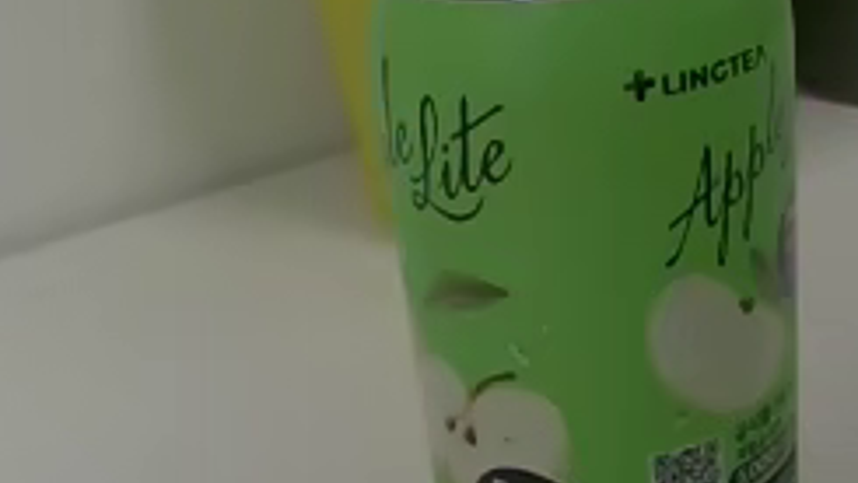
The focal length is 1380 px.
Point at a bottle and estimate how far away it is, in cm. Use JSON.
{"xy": [586, 92], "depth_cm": 18.1}
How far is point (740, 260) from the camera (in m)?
0.20
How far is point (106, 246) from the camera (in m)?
0.54
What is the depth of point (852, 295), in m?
0.44
